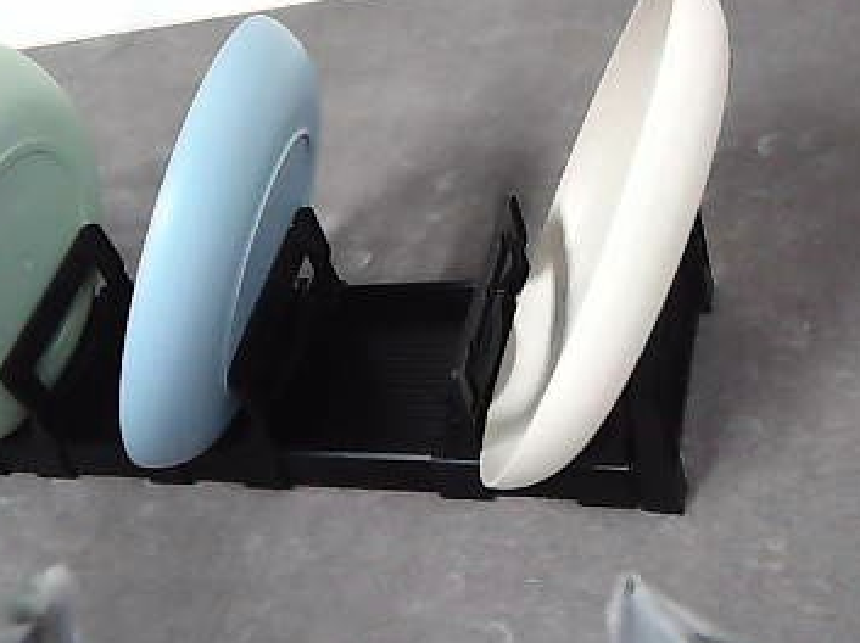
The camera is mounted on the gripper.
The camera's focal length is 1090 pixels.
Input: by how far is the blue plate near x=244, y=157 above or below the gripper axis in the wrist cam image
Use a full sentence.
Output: Measured in the wrist cam image, the blue plate's vertical distance from the end effector's aim line is 0.9 cm up.
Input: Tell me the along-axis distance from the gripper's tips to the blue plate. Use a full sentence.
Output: The along-axis distance from the fingertips to the blue plate works out to 28.8 cm.
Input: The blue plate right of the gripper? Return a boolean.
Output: false
